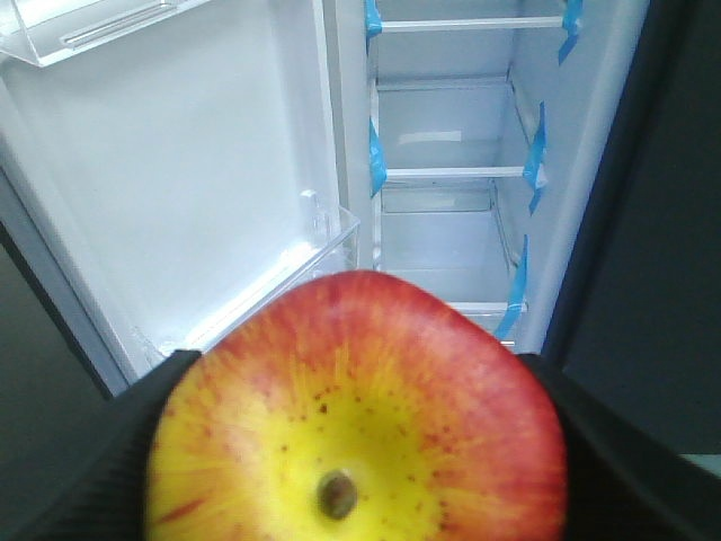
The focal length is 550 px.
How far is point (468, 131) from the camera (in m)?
1.27
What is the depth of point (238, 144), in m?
0.57
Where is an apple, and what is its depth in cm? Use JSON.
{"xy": [358, 414], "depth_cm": 8.5}
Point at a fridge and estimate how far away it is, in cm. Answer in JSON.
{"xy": [208, 154], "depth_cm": 54.4}
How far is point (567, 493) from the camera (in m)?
0.09
